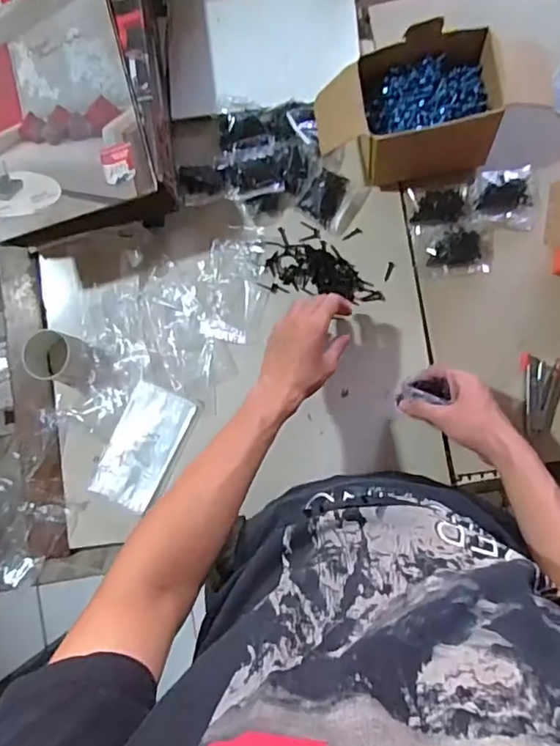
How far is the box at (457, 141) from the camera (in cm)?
64.7
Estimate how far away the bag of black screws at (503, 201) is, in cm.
66.5
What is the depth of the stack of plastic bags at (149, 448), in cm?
69.7
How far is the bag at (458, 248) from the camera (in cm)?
67.0
